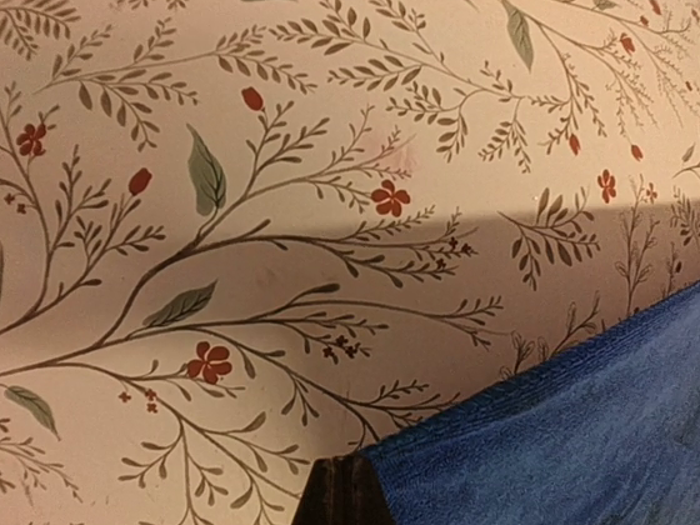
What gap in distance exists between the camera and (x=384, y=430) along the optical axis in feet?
0.532

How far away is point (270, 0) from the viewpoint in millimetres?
145

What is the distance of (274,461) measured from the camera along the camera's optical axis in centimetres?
14.9

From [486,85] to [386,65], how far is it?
4.8 centimetres

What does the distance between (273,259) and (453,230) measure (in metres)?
0.073

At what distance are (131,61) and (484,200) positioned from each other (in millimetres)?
151

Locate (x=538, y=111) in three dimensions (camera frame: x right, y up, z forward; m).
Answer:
(0.090, 0.072, 0.182)

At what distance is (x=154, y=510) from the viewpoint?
136 millimetres

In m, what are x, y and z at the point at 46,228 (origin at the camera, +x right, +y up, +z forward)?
(-0.107, 0.012, 0.124)

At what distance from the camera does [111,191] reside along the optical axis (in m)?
0.131

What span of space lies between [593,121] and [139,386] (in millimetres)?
244

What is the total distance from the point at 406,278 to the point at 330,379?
48mm

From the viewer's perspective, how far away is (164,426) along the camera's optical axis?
0.138 metres

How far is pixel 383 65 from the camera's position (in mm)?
159

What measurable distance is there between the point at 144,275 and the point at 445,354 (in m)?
0.120

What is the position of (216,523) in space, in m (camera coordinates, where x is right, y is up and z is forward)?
(-0.053, -0.104, 0.143)

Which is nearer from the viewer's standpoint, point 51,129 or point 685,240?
point 51,129

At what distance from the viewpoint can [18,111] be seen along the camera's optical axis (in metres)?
0.119

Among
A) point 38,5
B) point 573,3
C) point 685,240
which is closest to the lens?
point 38,5

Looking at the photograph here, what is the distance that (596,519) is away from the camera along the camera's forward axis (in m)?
0.214

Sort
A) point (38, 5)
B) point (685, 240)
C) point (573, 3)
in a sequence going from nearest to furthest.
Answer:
point (38, 5) → point (573, 3) → point (685, 240)

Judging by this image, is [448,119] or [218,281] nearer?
[218,281]

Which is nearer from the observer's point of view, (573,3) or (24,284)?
(24,284)
